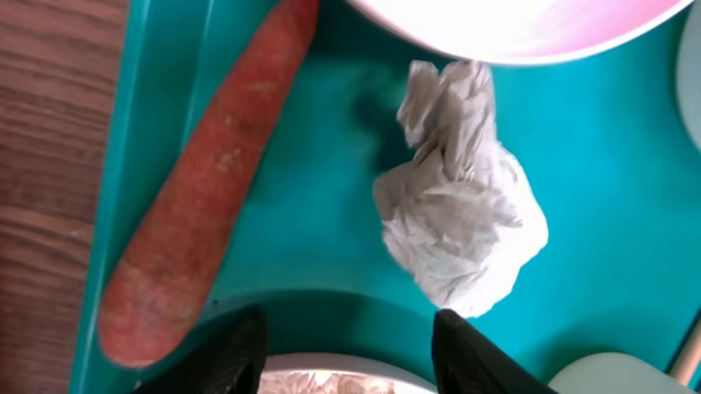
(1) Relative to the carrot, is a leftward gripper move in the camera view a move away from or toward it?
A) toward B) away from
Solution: A
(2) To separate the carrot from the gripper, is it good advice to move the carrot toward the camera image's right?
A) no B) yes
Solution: A
